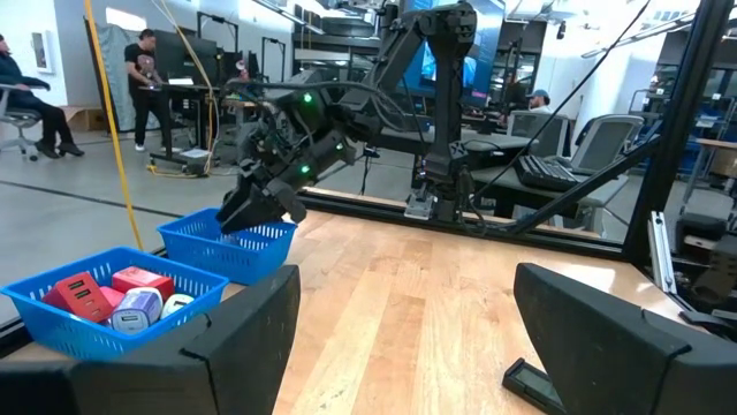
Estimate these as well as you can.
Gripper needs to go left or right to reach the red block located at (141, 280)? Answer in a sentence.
With the gripper as reference, the red block located at (141, 280) sits to the left.

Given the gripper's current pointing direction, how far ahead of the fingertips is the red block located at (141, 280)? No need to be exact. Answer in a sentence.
The approach depth from the fingertips to the red block located at (141, 280) is about 22 centimeters.

